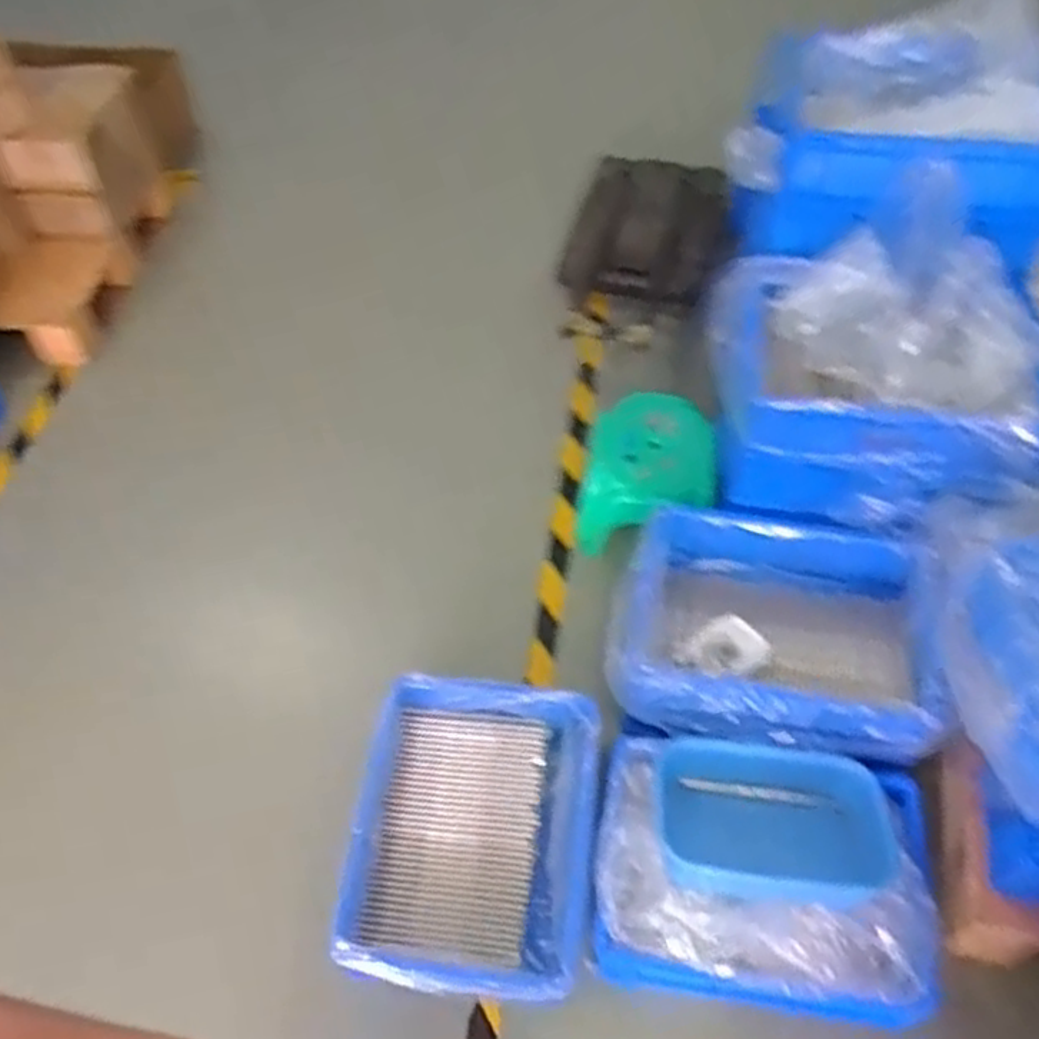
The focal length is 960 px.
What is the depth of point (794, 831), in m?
1.226
